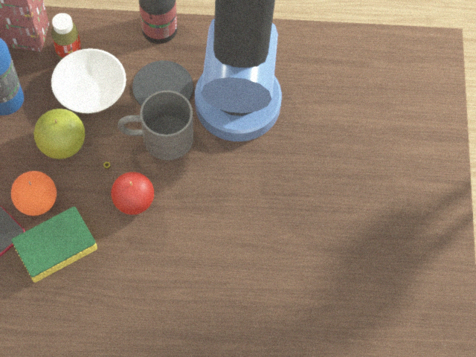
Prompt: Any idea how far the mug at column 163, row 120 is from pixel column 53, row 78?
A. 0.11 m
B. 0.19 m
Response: B

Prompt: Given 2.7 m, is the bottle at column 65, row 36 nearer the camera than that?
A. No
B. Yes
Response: B

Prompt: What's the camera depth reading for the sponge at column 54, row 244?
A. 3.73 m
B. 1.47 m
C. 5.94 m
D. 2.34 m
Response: B

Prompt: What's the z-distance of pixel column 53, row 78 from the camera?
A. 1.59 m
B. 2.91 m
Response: A

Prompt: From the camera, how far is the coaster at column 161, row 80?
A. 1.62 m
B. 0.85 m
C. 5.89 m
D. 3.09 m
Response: A

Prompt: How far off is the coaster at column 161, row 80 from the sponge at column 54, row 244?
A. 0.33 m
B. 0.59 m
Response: A

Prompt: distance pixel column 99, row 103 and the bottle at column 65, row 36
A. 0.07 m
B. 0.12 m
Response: B

